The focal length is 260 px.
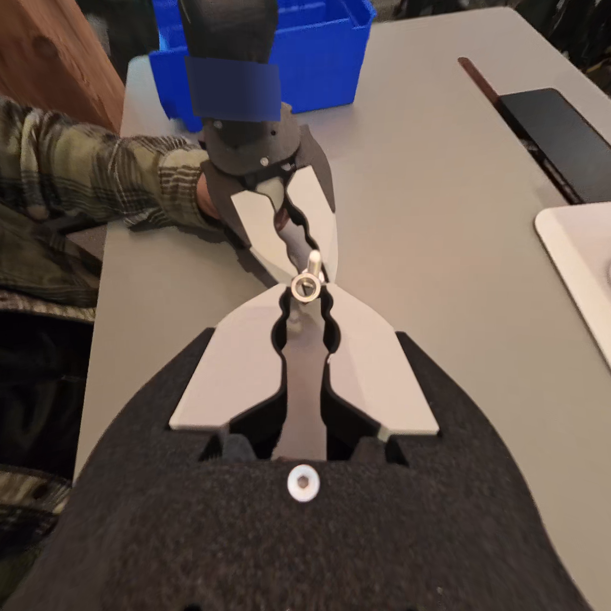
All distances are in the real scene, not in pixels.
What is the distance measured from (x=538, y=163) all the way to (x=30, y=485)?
704mm

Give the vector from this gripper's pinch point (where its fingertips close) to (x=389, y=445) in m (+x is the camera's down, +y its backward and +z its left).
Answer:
(0.043, 0.082, -0.020)

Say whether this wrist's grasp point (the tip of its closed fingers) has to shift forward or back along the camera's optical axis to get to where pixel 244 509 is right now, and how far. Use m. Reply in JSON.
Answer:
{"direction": "back", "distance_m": 0.098}

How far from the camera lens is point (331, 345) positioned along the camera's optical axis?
0.338ft

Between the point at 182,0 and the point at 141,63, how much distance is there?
550mm

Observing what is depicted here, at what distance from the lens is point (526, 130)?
1.242 feet

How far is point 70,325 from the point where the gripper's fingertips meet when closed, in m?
0.336

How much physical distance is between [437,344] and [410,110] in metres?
0.377

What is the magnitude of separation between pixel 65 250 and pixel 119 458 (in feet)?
1.383

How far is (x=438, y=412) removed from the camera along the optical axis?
0.219 feet

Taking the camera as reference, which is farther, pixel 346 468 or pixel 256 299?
pixel 256 299

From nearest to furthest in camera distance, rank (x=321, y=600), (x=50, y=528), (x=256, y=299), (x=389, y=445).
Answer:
(x=321, y=600)
(x=389, y=445)
(x=256, y=299)
(x=50, y=528)

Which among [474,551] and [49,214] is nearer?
[474,551]

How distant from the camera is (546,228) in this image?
307 mm

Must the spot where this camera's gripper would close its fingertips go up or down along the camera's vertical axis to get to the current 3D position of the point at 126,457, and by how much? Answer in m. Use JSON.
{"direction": "down", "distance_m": 0.042}

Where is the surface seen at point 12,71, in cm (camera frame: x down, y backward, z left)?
(-43.9, -48.0, 55.0)

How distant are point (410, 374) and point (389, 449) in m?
0.024

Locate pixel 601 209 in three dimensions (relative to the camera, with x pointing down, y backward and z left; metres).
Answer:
(-0.117, -0.315, -0.364)

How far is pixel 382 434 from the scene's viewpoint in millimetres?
62

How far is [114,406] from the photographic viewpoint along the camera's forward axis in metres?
0.247

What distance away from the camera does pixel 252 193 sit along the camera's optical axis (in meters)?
0.195

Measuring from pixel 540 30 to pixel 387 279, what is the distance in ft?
8.890

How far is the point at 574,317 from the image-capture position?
0.879ft

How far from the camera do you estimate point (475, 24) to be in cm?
49.8

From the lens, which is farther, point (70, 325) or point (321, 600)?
point (70, 325)

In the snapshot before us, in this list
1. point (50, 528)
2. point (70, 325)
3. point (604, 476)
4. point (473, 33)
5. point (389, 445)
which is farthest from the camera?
point (473, 33)

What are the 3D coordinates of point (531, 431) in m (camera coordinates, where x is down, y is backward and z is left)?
(0.113, -0.229, -0.202)
